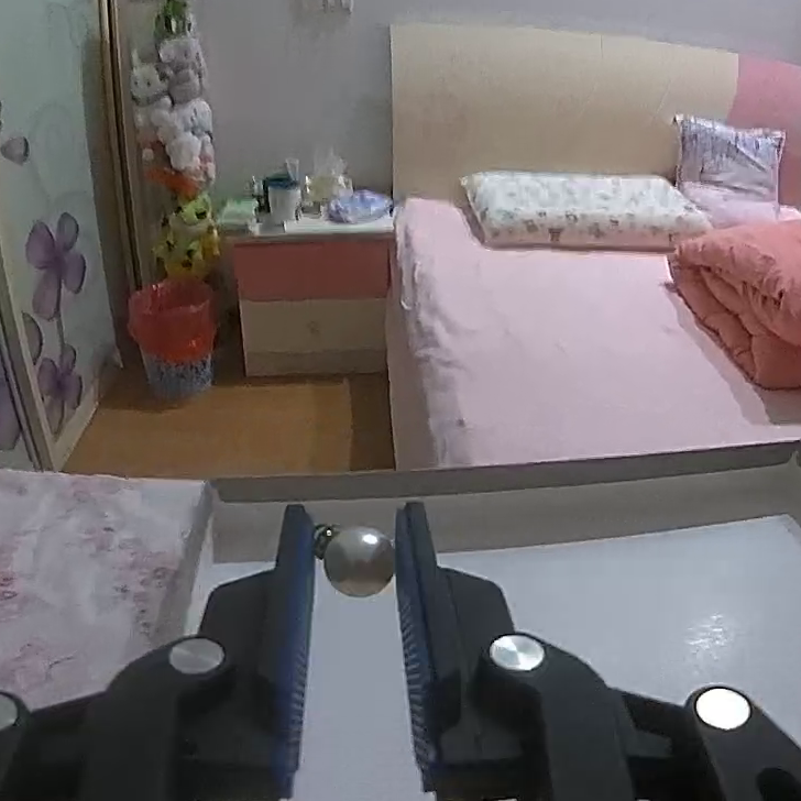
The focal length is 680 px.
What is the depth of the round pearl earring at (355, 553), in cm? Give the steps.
Real size ≈ 1.4 cm
Opposite edges: (355, 526), (355, 596)
Size in pixels = 596 - 526 = 70 px
Depth = focal length · real size / size in pixels = 680 · 1.4 / 70 = 13.6 cm
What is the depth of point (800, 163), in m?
1.910
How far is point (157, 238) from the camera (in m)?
2.000
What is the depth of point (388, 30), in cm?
188.6
